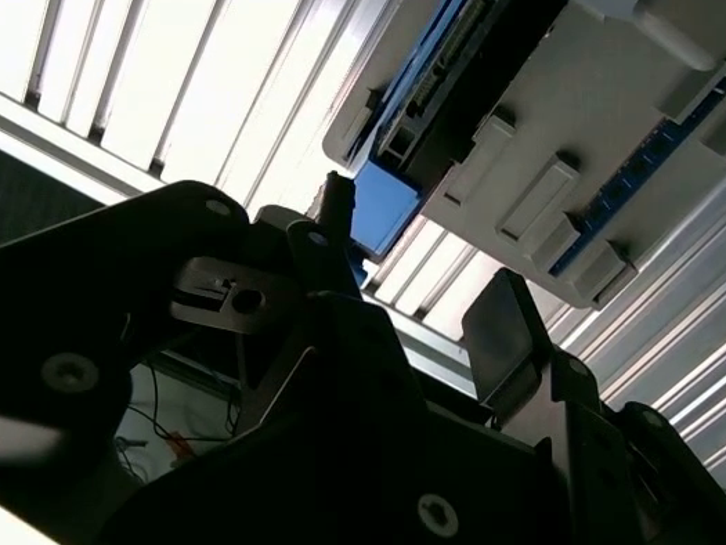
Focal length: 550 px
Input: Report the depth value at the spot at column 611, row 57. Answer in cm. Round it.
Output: 28
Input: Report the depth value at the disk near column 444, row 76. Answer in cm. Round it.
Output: 16
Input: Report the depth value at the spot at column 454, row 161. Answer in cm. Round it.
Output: 17
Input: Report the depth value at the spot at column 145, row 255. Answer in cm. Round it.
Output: 9
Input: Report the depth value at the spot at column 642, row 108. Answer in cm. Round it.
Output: 30
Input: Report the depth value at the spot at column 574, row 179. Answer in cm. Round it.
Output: 31
